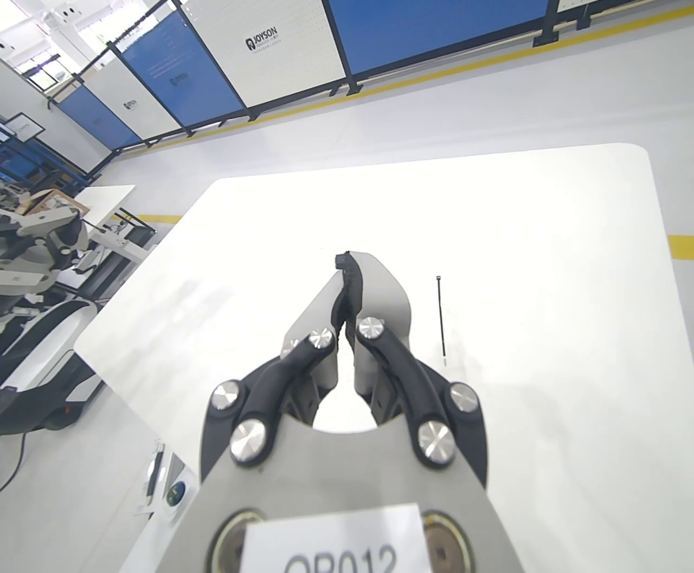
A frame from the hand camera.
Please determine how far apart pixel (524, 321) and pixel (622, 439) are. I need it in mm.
It comes to 114mm.

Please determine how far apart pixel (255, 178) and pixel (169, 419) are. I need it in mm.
It comes to 593mm.

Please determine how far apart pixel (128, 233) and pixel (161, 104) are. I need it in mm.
It comes to 1986mm.

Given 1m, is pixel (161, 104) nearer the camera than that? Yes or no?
no

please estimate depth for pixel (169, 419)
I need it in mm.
Estimated at 363mm.

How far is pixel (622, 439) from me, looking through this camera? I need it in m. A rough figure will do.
Roughly 0.20m from the viewpoint.

